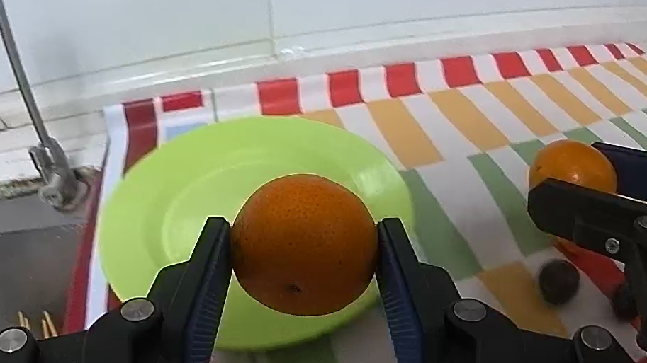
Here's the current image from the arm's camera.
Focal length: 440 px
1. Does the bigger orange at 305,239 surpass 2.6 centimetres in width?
Yes
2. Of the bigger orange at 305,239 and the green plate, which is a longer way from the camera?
green plate
